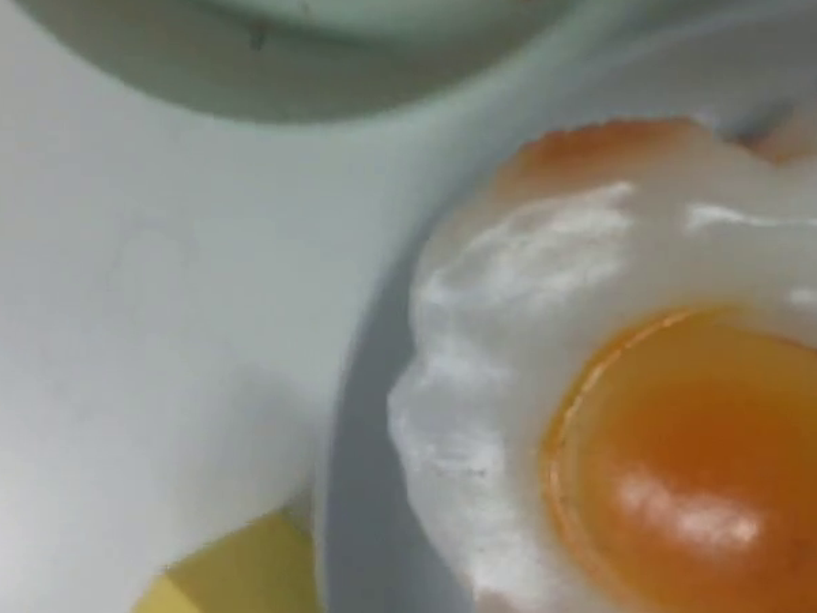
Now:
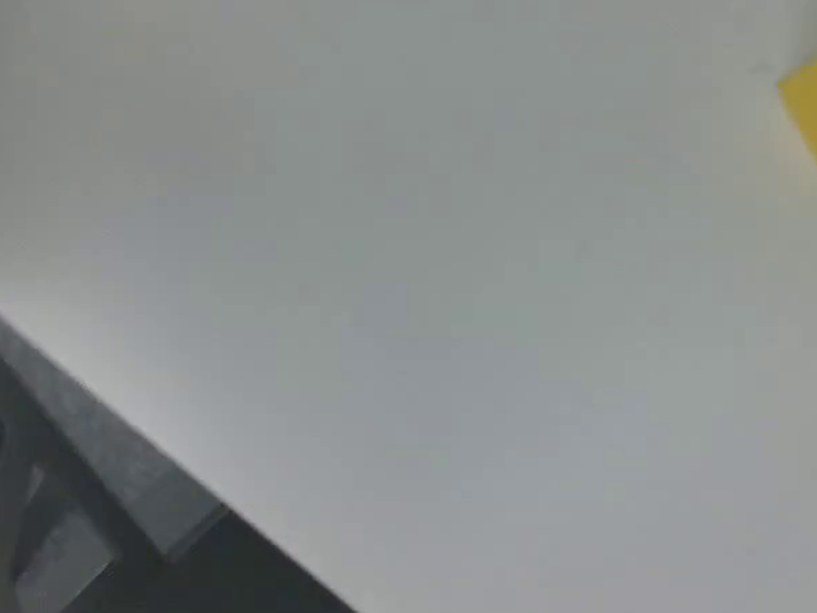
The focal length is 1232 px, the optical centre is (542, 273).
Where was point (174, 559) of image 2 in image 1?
out of view
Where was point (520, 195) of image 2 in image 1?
out of view
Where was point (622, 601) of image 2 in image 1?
out of view
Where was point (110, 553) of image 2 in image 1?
out of view
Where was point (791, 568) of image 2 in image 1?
out of view
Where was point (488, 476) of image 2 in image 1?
out of view
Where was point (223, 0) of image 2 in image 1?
out of view
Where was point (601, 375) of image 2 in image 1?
out of view
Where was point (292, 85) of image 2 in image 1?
out of view
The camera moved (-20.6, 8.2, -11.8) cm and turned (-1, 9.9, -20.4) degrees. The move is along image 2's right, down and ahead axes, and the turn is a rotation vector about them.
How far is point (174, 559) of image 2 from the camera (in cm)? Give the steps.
Same point in image 1: out of view, so can't triangulate
Depth by eye ≈ 59.7 cm
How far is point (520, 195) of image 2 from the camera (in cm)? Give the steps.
Same point in image 1: out of view, so can't triangulate
Depth by eye ≈ 38.9 cm
